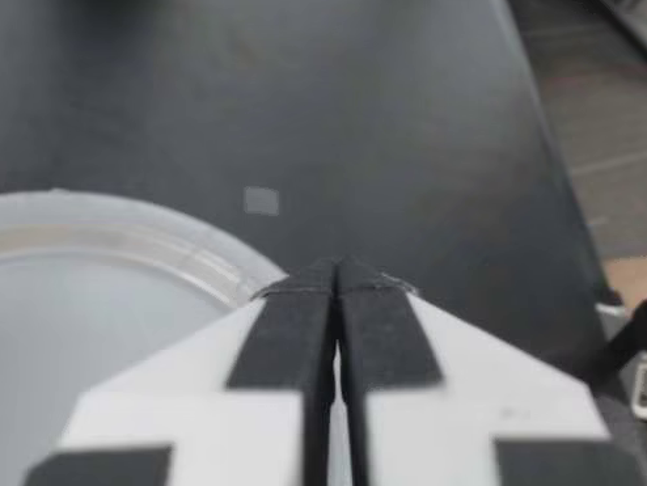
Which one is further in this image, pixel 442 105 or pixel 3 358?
pixel 442 105

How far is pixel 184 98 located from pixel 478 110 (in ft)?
0.671

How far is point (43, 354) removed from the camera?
371mm

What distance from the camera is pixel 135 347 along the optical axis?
0.385 m

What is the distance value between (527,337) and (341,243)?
115mm

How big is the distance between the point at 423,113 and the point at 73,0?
23.6cm

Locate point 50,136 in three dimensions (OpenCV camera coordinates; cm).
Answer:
(-14.7, -5.7, 45.4)

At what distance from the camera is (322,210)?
0.474m

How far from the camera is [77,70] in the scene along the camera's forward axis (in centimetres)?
49.3

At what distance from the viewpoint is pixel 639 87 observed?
180.3 centimetres

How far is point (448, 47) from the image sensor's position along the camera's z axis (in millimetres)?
615

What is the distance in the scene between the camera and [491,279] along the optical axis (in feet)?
1.566

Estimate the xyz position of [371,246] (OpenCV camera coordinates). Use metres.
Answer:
(0.027, 0.002, 0.467)

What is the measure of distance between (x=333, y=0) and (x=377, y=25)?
0.125 ft

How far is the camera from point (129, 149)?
18.22 inches

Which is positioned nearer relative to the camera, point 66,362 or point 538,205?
point 66,362

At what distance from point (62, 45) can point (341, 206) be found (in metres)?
0.194

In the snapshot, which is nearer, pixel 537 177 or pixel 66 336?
pixel 66 336

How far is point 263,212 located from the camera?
461 mm

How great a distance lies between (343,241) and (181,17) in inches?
7.89

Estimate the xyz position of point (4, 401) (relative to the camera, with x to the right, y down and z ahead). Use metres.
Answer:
(-0.133, 0.066, 0.353)
